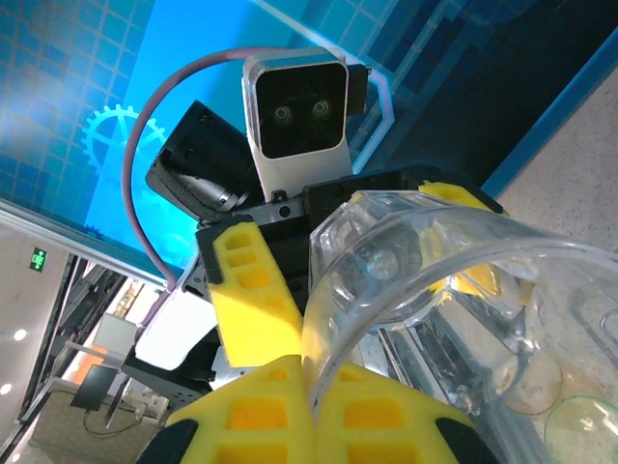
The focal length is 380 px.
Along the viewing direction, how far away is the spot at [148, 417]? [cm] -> about 298.8cm
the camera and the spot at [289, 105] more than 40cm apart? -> no
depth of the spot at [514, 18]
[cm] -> about 54.9cm
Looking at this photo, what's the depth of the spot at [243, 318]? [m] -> about 0.126m
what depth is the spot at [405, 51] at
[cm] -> about 56.8cm
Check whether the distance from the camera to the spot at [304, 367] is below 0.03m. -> no
